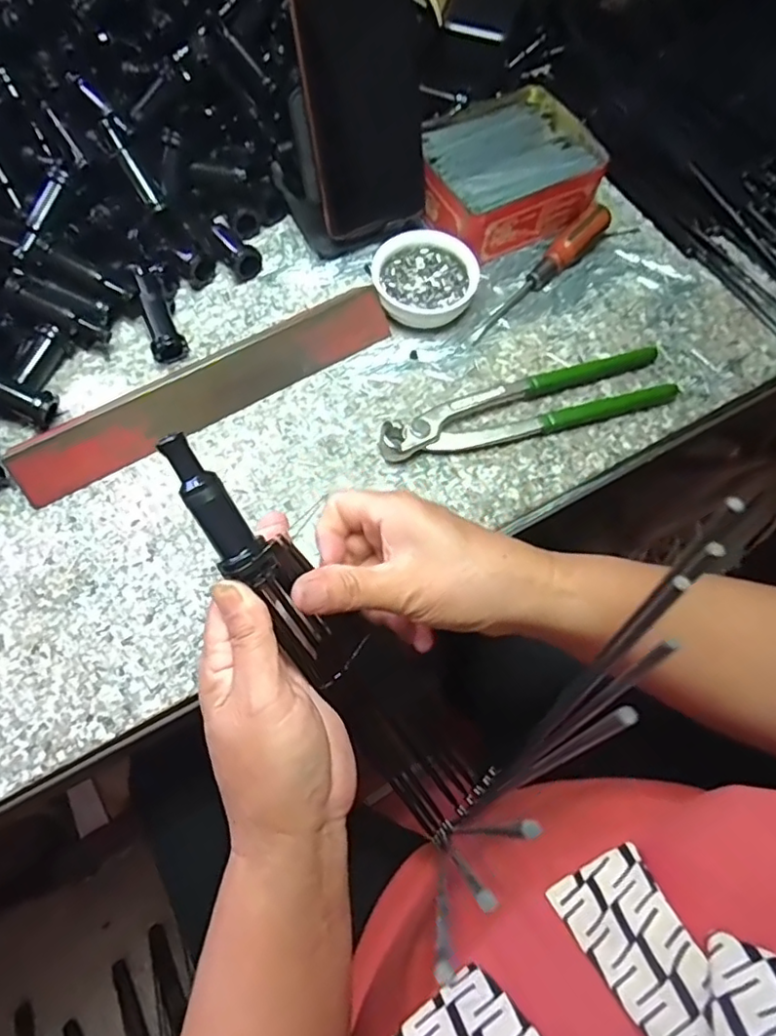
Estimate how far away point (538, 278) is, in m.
0.418
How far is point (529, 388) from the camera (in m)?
0.382
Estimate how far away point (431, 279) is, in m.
0.408
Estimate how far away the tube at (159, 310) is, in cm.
40.8
